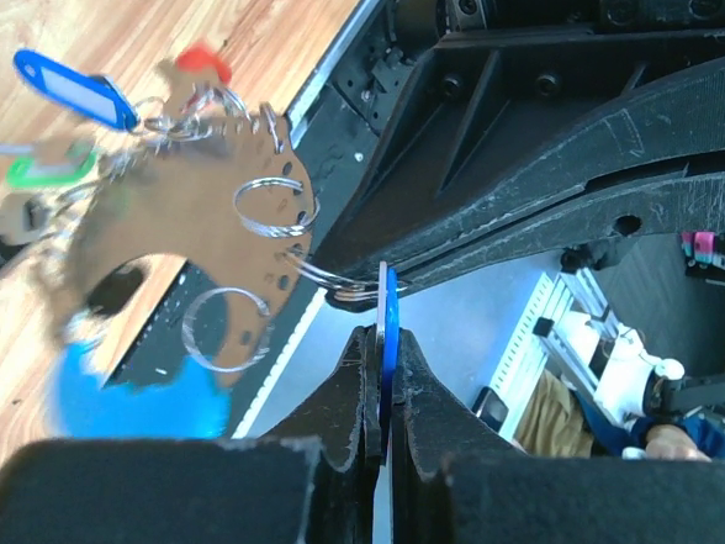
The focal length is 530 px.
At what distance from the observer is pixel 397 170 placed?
5.94 inches

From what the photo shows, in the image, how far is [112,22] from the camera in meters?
0.346

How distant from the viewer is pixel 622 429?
38.57 inches

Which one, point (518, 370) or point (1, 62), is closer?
point (1, 62)

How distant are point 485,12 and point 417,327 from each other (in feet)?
1.554

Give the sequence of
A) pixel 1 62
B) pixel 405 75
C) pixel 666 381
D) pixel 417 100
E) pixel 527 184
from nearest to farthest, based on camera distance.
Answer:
pixel 527 184 < pixel 417 100 < pixel 1 62 < pixel 405 75 < pixel 666 381

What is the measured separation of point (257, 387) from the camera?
1.539 ft

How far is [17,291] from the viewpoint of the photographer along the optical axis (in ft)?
1.114

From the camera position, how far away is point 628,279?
3044 mm

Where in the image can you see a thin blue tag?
[387, 306]

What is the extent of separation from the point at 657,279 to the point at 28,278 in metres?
3.708

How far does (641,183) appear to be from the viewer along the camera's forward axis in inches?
5.12

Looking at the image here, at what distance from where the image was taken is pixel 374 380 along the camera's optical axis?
4.01 inches

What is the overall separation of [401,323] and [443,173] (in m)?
0.455

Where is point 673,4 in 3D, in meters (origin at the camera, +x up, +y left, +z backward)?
(0.061, -0.071, -0.118)

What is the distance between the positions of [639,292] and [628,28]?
3486 millimetres

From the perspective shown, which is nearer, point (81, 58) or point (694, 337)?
point (81, 58)

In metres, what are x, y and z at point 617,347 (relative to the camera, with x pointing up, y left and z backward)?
(-0.138, -0.467, -0.949)
